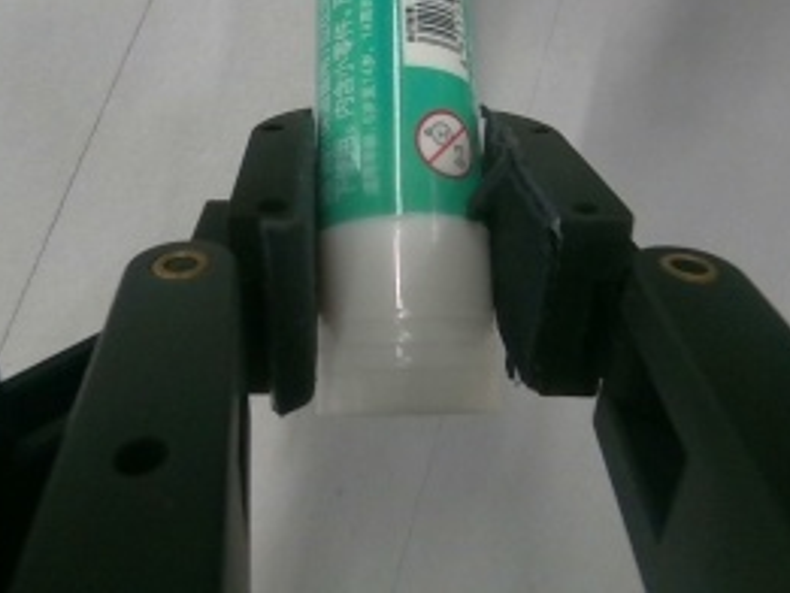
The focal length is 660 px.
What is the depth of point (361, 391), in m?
0.08
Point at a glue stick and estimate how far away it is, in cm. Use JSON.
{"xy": [410, 361], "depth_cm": 7.6}
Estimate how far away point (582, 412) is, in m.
0.14
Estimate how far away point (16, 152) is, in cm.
14.4
